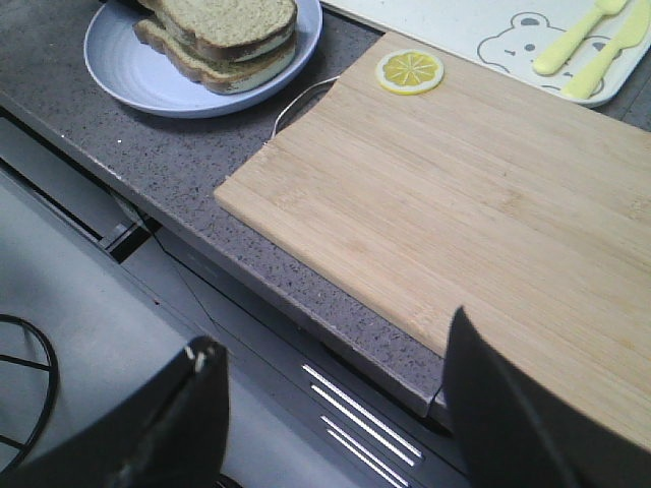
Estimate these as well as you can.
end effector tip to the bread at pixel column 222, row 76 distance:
38.6 cm
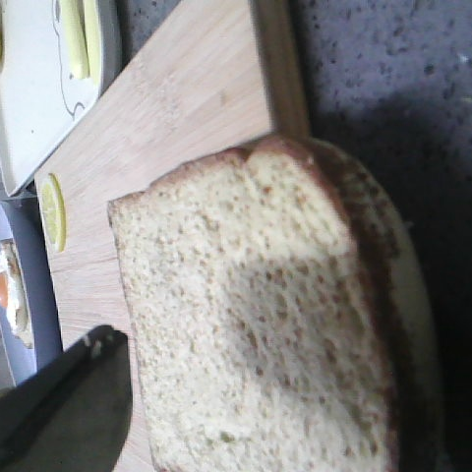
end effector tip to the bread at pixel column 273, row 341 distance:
0.8 cm
